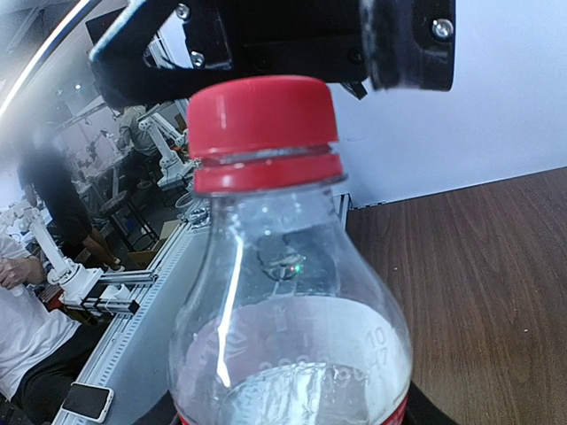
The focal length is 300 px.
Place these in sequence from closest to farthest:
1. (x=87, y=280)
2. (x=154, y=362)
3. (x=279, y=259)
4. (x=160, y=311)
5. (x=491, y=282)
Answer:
(x=279, y=259)
(x=491, y=282)
(x=154, y=362)
(x=160, y=311)
(x=87, y=280)

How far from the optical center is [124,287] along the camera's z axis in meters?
0.73

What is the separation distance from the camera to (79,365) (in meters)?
0.60

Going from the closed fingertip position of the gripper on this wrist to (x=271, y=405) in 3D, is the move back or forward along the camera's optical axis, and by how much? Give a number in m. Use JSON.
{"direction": "back", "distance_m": 0.039}

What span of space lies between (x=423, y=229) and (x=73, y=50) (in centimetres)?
407.2

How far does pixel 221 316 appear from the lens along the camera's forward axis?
62mm

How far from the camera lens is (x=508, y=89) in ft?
1.59

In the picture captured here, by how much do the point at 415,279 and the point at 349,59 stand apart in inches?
16.92

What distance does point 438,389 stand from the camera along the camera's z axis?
11.65 inches

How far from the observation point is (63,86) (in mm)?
2778

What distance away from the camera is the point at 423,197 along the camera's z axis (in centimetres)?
61.8

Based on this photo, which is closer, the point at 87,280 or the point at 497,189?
the point at 497,189

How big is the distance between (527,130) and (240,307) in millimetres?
745

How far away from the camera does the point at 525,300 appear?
328mm

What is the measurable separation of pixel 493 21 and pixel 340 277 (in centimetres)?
65.8

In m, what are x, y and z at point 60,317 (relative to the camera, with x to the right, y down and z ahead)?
(-0.695, 0.327, 0.697)

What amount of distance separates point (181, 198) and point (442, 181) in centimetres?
78.4

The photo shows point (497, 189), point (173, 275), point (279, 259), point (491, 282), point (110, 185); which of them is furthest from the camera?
point (110, 185)

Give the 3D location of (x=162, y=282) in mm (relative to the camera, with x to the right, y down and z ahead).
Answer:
(-326, 188, 722)

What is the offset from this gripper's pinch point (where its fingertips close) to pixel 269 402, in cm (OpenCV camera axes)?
(-0.5, -1.5, -3.9)

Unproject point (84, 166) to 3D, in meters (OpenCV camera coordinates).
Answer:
(-2.410, -0.530, 2.981)

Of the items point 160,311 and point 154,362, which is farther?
point 160,311

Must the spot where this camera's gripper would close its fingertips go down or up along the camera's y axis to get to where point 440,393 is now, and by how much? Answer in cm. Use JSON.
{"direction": "down", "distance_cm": 17.1}

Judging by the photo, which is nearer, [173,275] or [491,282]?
[491,282]

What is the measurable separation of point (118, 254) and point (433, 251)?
8.990 ft

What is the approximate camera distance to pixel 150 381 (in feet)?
1.51

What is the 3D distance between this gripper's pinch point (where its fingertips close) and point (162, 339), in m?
0.57
